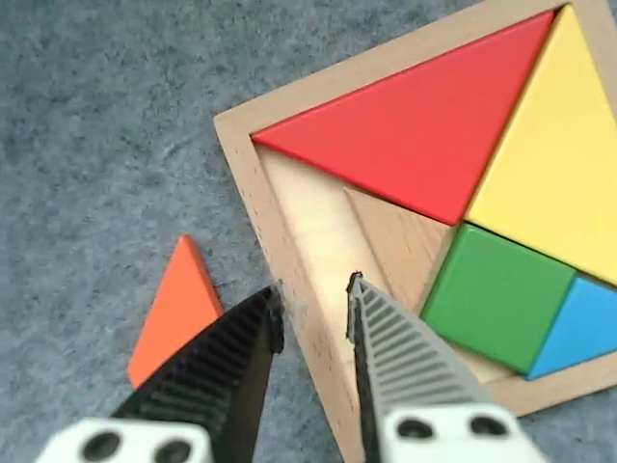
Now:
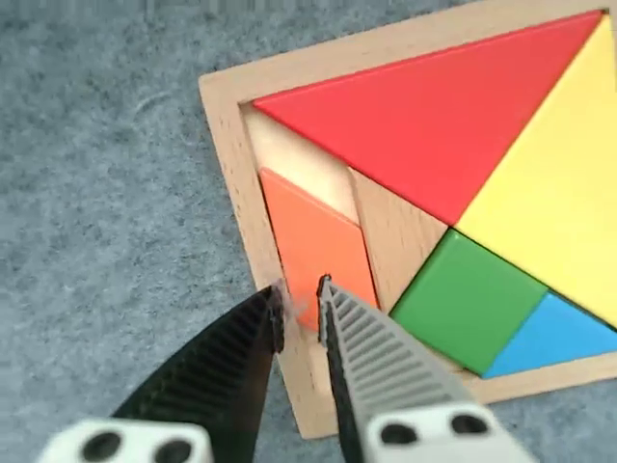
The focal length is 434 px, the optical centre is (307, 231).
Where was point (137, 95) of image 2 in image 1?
[163, 142]
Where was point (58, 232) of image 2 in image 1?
[99, 276]
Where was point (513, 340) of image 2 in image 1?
[552, 330]
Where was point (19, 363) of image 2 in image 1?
[66, 411]
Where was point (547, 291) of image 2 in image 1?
[575, 274]
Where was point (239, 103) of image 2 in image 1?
[250, 134]
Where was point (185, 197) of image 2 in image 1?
[212, 229]
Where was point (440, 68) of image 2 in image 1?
[425, 76]
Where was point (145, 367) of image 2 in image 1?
hidden
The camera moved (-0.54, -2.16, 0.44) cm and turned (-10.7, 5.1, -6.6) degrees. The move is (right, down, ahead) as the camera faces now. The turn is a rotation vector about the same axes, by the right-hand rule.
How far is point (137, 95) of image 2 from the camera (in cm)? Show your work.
In image 1: (163, 142)
Lens distortion: small
Corrected for the turn = (163, 142) rotated by (10.7, -5.1, 6.6) degrees = (125, 28)
Shift in y = 28 - 95 = -67 px
Pixels from centre = 28 - 231 = -203 px
Depth = (focal length · move down - pixels from centre · move ahead) / shift = (434 · (-2.16) - (-203) · 0.44) / (-67) = (-937.44 - (-89.32)) / (-67) = -848.12 / (-67) = 12.7 cm
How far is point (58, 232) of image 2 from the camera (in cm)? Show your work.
In image 1: (99, 276)
Lens distortion: small
Corrected for the turn = (99, 276) rotated by (10.7, -5.1, 6.6) degrees = (49, 167)
Shift in y = 167 - 232 = -65 px
Pixels from centre = 167 - 231 = -64 px
Depth = (focal length · move down - pixels from centre · move ahead) / shift = (434 · (-2.16) - (-64) · 0.44) / (-65) = (-937.44 - (-28.16)) / (-65) = -909.28 / (-65) = 14.0 cm
